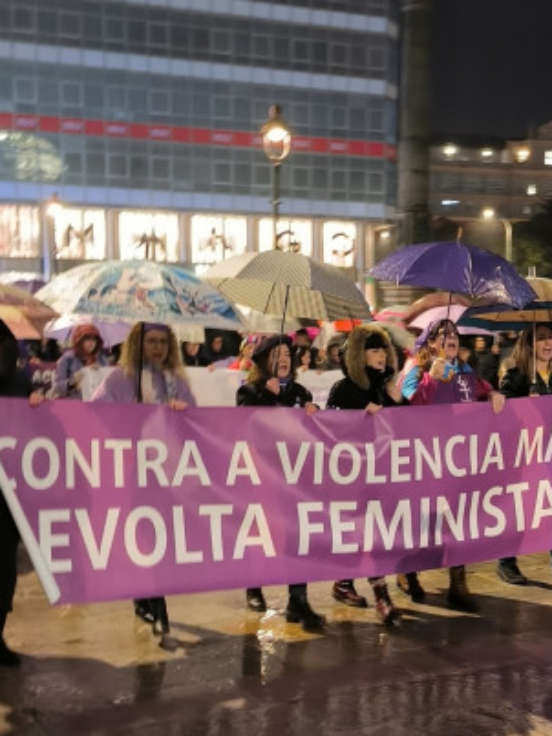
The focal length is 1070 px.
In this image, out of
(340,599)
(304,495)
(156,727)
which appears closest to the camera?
(156,727)

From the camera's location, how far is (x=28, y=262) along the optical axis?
2772 inches

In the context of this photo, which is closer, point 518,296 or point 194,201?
point 518,296

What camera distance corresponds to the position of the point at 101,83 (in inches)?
2808

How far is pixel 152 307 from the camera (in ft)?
23.8

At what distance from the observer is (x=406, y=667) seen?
19.4 ft

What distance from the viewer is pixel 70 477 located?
17.8 ft

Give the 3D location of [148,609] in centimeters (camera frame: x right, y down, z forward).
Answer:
(-77, 146, 647)

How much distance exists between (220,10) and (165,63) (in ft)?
19.1

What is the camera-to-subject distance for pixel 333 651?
622 centimetres

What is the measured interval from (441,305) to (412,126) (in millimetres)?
64031

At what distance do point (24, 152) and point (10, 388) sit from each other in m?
66.6

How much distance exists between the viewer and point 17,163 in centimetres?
6950

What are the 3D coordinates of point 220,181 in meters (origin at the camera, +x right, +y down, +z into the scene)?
(-3.73, -12.68, 74.09)

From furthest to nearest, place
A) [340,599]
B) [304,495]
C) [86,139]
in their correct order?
[86,139]
[340,599]
[304,495]

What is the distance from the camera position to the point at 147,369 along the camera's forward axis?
260 inches

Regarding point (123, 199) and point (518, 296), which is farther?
point (123, 199)

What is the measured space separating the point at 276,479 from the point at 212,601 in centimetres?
188

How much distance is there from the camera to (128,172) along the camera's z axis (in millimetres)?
71926

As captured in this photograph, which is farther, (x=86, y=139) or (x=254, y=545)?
(x=86, y=139)

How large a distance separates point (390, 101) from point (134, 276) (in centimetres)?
7453

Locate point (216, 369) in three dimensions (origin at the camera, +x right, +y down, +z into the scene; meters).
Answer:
(-0.76, 0.03, 13.99)

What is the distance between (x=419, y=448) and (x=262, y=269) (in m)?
3.10
